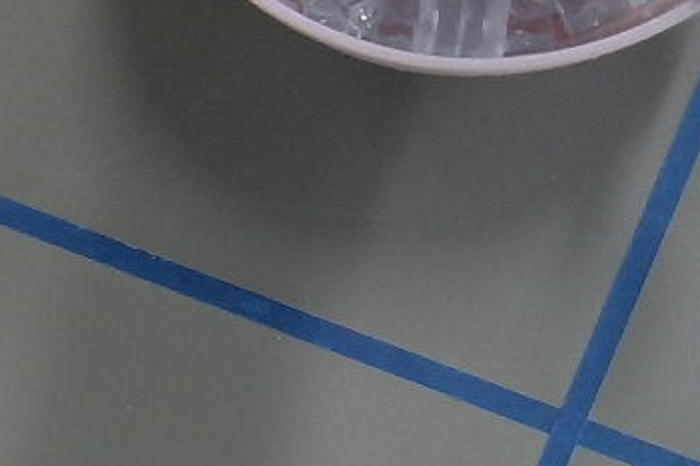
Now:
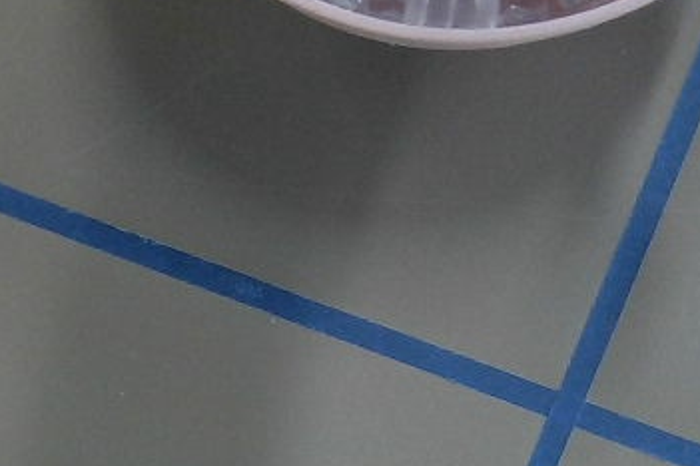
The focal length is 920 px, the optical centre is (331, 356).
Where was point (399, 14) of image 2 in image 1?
[408, 40]
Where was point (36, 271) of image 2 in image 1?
[46, 287]
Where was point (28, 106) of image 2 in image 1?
[40, 124]
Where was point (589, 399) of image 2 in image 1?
[591, 417]
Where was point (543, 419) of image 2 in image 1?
[545, 436]
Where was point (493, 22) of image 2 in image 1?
[500, 49]
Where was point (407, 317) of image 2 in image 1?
[412, 335]
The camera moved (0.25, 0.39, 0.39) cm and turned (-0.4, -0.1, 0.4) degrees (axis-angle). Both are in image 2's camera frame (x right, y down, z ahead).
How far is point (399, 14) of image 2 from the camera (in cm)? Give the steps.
In image 1: (408, 40)
Lens distortion: small
Corrected for the turn = (408, 40) rotated by (0.4, 0.1, -0.4) degrees = (408, 32)
Disparity in y = 32 − 14 = 18 px
Pixels from centre = 32 − 356 = -324 px
Depth = (focal length × move down − pixels from centre × move ahead) ÷ disparity = (920 × 0.39 − (-324) × 0.39) ÷ 18 = (358.8 − (-126.36)) ÷ 18 = 485.16 ÷ 18 = 27.0 cm
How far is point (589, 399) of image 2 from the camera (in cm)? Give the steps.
In image 1: (591, 417)
Lens distortion: small
Corrected for the turn = (591, 417) rotated by (0.4, 0.1, -0.4) degrees = (593, 409)
Disparity in y = 409 − 399 = 10 px
Pixels from centre = 409 − 356 = 53 px
Depth = (focal length × move down − pixels from centre × move ahead) ÷ disparity = (920 × 0.39 − 53 × 0.39) ÷ 10 = (358.8 − 20.67) ÷ 10 = 338.13 ÷ 10 = 33.8 cm
